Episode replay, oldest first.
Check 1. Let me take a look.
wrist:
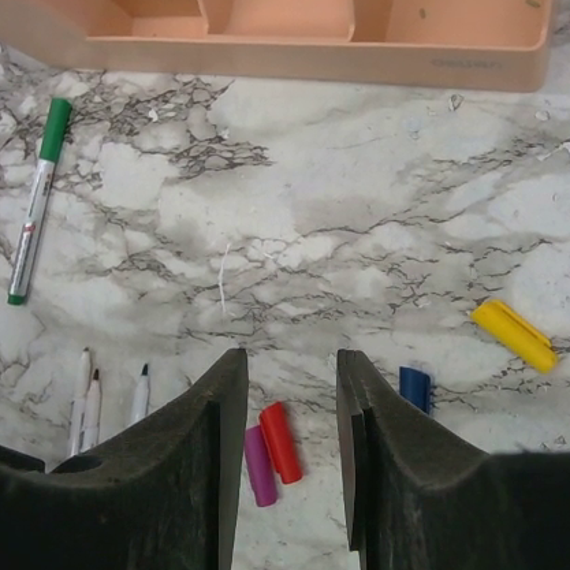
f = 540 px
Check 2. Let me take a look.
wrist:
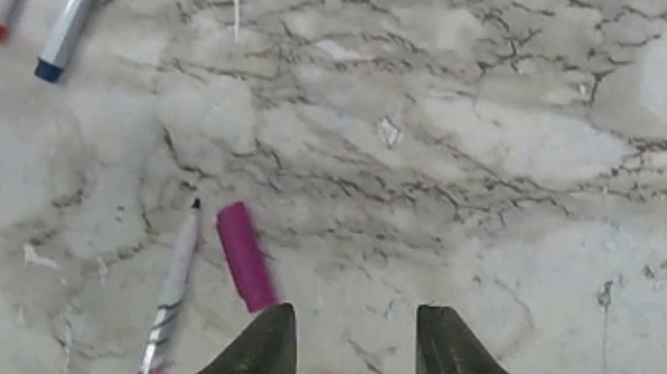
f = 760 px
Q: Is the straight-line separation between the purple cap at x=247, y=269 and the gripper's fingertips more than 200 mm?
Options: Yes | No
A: No
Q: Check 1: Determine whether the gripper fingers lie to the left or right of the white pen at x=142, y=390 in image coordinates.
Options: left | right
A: right
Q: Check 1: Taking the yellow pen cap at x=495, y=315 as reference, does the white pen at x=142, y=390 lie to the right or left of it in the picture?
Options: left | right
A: left
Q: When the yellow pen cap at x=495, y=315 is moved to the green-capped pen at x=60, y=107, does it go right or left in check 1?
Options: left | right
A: left
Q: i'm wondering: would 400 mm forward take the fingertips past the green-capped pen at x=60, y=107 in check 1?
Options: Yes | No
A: Yes
